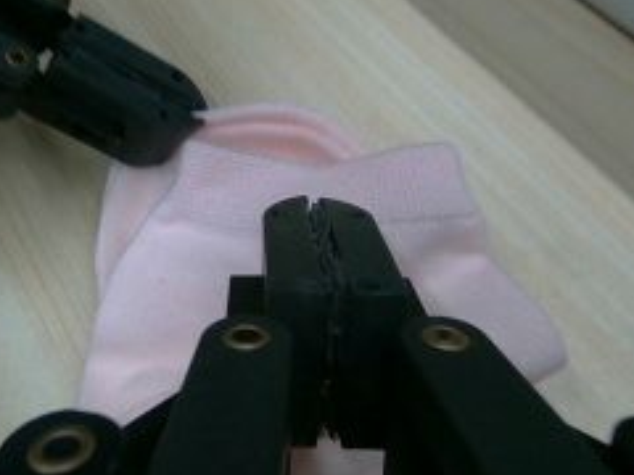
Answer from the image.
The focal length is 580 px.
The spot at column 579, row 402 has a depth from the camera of 14.1 cm.
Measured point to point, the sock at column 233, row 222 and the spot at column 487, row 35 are 11.6 cm apart.
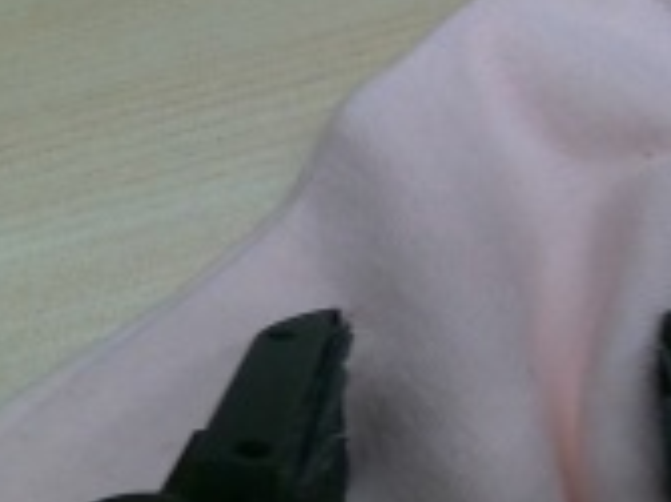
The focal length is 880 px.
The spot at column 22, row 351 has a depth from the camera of 12.2 cm.
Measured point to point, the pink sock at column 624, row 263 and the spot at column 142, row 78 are 7.9 cm apart.
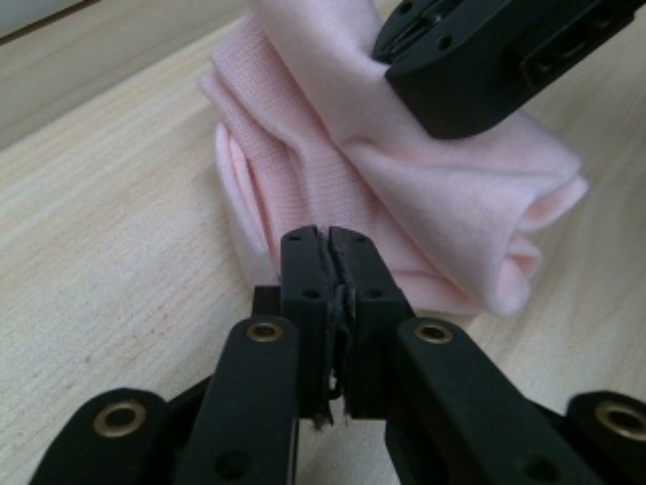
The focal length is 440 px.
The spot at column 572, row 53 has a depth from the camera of 8.0 cm.
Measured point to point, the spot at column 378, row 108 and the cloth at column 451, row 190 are 2.2 cm apart.
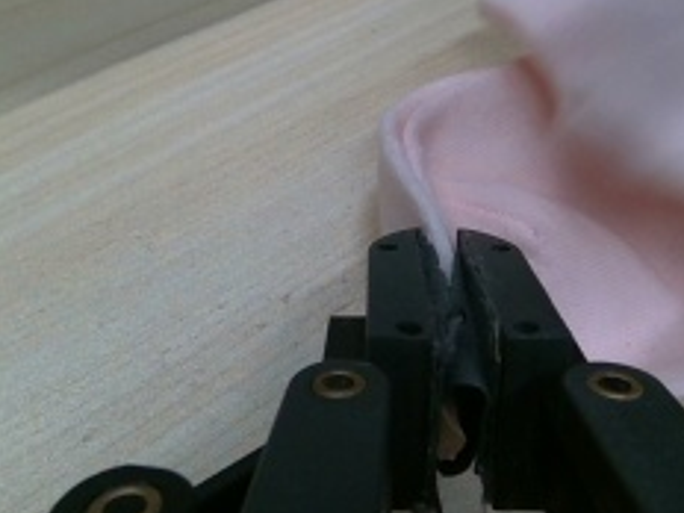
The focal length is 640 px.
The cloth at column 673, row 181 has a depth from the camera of 11.8 cm.
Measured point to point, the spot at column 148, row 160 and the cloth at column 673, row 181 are 10.2 cm apart.
